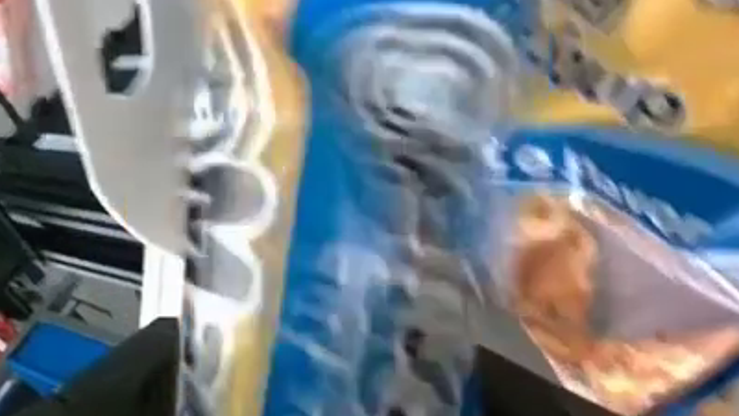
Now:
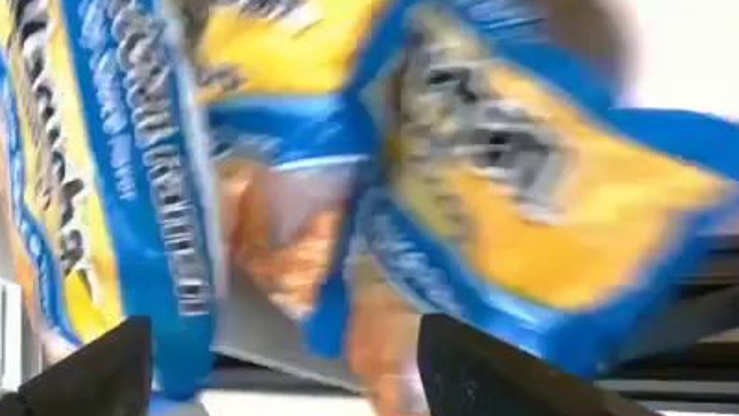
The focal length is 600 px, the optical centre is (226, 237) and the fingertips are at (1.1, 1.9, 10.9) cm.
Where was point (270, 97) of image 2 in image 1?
out of view
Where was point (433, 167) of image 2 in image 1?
out of view
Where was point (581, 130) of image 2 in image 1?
out of view
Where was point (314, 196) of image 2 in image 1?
[729, 306]
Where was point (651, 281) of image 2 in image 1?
out of view
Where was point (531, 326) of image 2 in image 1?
out of view
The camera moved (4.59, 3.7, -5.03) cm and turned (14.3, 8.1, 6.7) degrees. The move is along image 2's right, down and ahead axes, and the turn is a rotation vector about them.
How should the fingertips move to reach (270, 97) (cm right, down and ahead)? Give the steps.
Match in image 1: out of view, so can't triangulate
Depth by eye ≈ 14.2 cm
Right of the camera = (x - centre x) * depth / focal length = (270 - 226) * 14.2 / 600 = 1.0 cm
Down from the camera = (y - centre y) * depth / focal length = (97 - 237) * 14.2 / 600 = -3.3 cm
Offset = (right, down, depth) - fingertips = (1.0, -3.3, 14.2) - (1.1, 1.9, 10.9) = (-0.1, -5.2, 3.3) cm
If I closed now, would that point be between the fingertips? no
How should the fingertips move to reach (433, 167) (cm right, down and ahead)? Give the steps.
Match in image 1: out of view, so can't triangulate
Depth by eye ≈ 12.8 cm
Right of the camera = (x - centre x) * depth / focal length = (433 - 226) * 12.8 / 600 = 4.4 cm
Down from the camera = (y - centre y) * depth / focal length = (167 - 237) * 12.8 / 600 = -1.5 cm
Offset = (right, down, depth) - fingertips = (4.4, -1.5, 12.8) - (1.1, 1.9, 10.9) = (3.3, -3.4, 1.9) cm
If I closed now, would that point be between the fingertips? no
